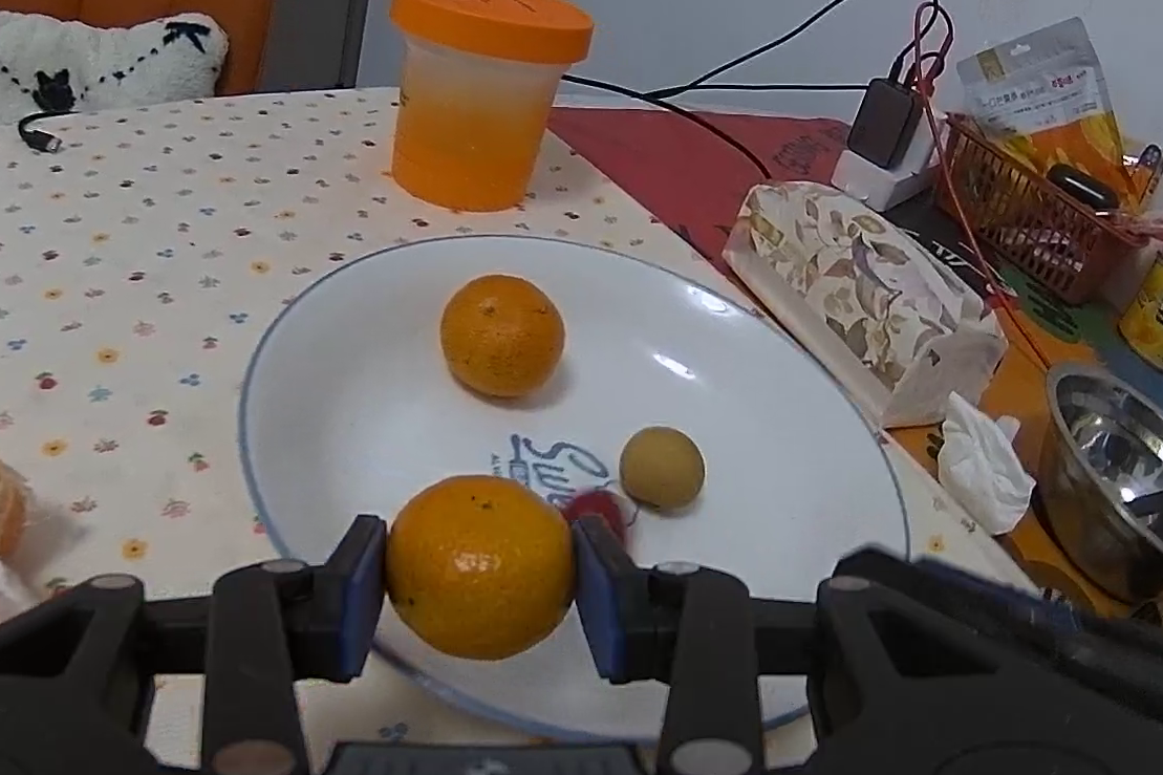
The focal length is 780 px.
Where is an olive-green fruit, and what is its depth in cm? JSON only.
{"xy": [663, 469], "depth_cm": 23.4}
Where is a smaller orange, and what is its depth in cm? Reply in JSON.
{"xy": [500, 326], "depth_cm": 25.5}
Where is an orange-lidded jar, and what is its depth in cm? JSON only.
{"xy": [489, 51], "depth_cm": 33.9}
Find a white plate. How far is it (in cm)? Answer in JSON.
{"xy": [354, 416], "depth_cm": 24.2}
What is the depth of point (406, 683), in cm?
18.7
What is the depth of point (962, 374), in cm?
31.4
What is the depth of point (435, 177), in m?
0.389
